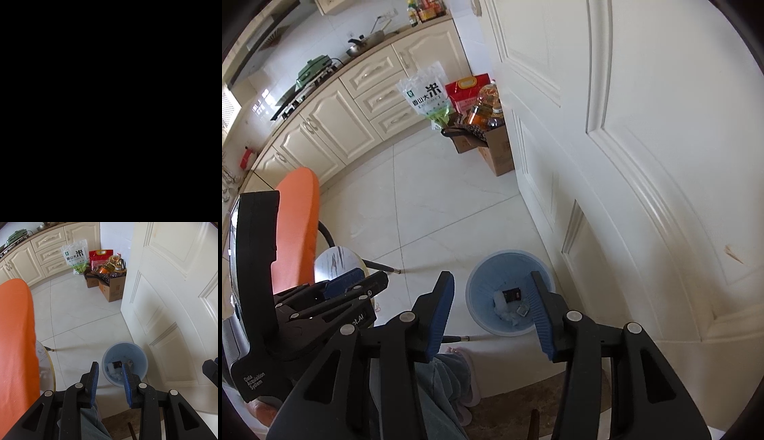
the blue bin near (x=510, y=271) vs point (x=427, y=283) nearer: The blue bin near (x=510, y=271)
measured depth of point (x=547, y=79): 24.6 centimetres
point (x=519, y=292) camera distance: 75.3 centimetres
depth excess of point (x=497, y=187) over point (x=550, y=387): 45.1 centimetres
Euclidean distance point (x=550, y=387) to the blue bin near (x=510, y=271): 52.6 centimetres
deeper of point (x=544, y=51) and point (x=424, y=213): Point (x=424, y=213)
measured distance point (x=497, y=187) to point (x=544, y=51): 86.6 centimetres
